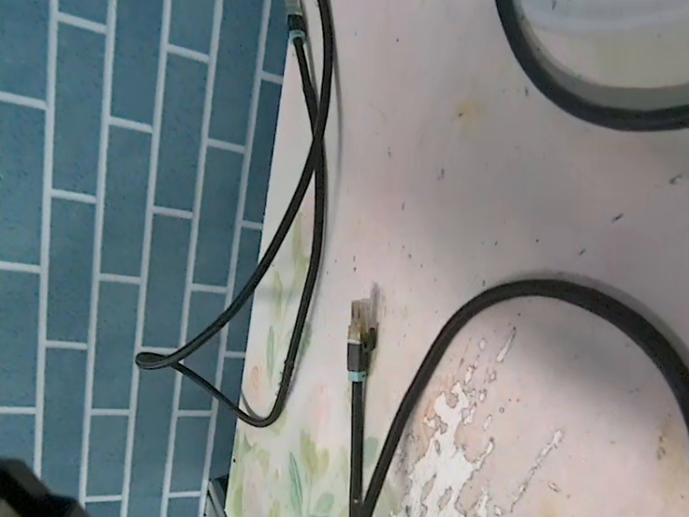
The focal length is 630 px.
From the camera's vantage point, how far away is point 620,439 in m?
0.20

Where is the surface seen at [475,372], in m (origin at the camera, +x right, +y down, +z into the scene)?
(0.058, 0.048, 0.272)

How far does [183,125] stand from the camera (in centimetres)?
59.8

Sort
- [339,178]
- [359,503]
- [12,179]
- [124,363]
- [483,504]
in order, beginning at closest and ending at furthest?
1. [483,504]
2. [359,503]
3. [339,178]
4. [12,179]
5. [124,363]

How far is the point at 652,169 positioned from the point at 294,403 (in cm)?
32.2

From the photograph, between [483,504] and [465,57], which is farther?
[465,57]

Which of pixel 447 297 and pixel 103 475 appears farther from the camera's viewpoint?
pixel 103 475

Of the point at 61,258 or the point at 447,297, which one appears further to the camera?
the point at 61,258

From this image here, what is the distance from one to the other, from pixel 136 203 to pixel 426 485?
0.40 meters

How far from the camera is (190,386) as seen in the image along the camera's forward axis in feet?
2.12

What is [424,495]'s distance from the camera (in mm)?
295

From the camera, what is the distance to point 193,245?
24.43 inches

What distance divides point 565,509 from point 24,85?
0.51 metres

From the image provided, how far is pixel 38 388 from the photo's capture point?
589 millimetres

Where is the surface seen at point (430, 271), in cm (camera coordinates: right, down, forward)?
(4.3, 0.9, 31.5)

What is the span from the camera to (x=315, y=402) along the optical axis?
0.43 m

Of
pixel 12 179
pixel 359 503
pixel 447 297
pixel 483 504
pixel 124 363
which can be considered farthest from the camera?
pixel 124 363

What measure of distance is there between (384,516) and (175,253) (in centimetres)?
36.3

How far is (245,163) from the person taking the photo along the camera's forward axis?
2.055 ft

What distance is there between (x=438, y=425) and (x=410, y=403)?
2.3cm

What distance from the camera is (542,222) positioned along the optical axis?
248 mm

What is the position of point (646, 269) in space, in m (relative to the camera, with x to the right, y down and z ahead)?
(0.096, 0.004, 0.200)

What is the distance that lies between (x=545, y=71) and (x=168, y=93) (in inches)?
15.96
